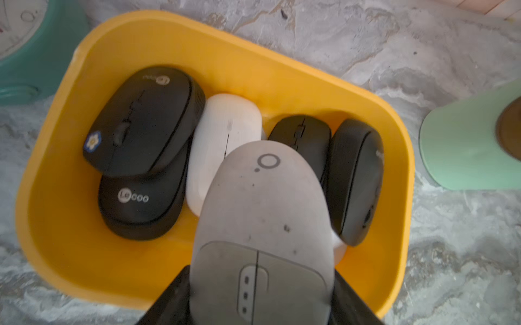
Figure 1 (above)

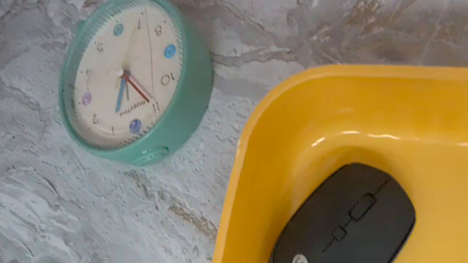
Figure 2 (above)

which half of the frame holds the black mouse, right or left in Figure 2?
right
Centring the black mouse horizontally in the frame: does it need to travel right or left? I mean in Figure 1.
left
